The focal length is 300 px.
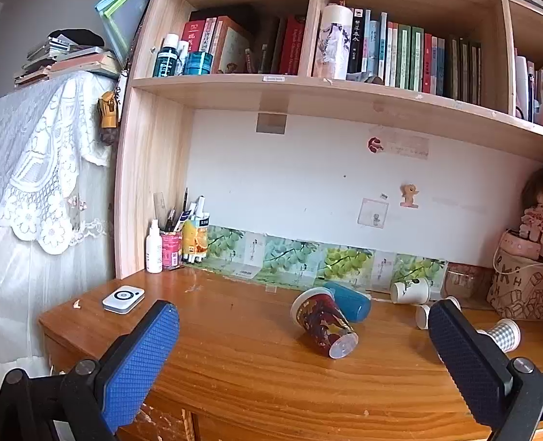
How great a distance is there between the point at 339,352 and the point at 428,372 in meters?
0.158

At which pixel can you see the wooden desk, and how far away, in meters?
[280, 382], 0.376 meters

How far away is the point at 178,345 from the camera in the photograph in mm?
434

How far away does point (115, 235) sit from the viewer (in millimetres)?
625

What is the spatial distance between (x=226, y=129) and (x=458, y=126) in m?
0.611

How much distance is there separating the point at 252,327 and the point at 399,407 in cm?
29.6

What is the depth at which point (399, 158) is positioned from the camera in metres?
0.716

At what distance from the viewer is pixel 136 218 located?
2.211ft

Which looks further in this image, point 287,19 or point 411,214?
point 411,214

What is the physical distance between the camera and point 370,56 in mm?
550

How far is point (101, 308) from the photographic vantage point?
1.611 feet

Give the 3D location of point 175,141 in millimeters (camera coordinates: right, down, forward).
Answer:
(-269, -215, 772)

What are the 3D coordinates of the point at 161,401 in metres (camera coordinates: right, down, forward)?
(-0.154, 0.241, 0.328)

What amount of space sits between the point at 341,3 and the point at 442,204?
57.1 cm

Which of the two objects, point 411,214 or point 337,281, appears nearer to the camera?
point 411,214

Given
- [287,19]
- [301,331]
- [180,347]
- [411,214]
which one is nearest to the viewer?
[180,347]

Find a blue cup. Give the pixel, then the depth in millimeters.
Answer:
(352,299), 569 millimeters

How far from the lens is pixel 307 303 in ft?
1.637

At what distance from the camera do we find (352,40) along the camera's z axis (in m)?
0.550
